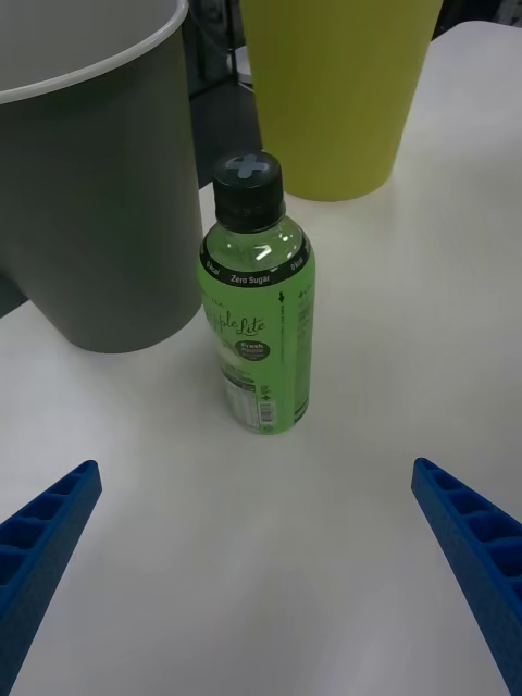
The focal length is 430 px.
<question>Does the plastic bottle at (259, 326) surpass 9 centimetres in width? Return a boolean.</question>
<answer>false</answer>
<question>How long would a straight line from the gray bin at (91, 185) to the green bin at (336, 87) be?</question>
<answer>Straight line: 26.0 centimetres.</answer>
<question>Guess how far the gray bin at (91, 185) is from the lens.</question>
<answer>About 24.9 centimetres.</answer>
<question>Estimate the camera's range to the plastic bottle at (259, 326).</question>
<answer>About 22.0 centimetres.</answer>
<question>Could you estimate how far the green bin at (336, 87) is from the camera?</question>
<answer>38.6 centimetres from the camera.</answer>
